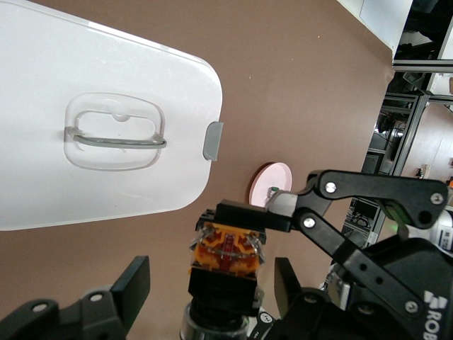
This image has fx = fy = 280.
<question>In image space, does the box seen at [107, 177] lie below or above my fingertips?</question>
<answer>above</answer>
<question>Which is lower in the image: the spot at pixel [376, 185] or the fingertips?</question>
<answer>the fingertips</answer>
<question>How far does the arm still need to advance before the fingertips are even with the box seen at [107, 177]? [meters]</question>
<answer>about 0.192m</answer>
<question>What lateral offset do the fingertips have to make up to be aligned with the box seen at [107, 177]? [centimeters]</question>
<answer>left by 14.7cm</answer>
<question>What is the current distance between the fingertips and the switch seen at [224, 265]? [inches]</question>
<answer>about 2.0in</answer>
